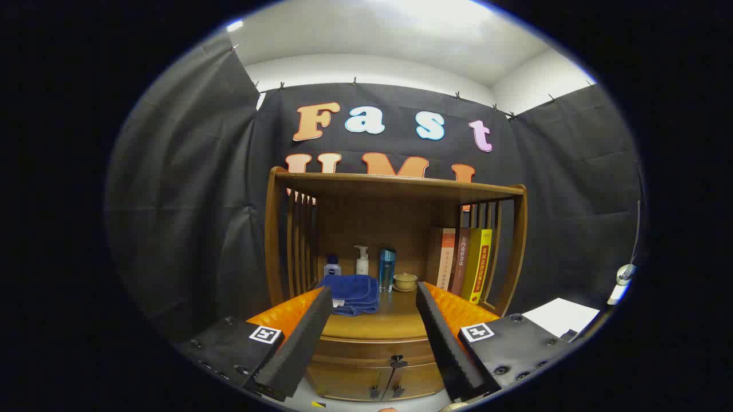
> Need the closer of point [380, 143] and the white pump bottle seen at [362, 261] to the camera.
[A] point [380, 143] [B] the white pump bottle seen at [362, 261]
B
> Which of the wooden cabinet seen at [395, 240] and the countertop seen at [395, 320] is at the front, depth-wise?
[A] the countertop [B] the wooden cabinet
A
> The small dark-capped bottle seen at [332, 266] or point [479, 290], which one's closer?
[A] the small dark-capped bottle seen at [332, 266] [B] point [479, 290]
B
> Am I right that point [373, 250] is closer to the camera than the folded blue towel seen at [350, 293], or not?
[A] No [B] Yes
A
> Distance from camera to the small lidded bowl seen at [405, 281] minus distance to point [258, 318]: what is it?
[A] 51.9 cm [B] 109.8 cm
A
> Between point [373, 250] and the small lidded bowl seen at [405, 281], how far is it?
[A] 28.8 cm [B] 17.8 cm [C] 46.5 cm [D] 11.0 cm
B
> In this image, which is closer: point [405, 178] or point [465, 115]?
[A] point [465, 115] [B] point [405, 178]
B
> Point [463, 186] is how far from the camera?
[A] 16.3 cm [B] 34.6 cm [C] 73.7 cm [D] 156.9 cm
B
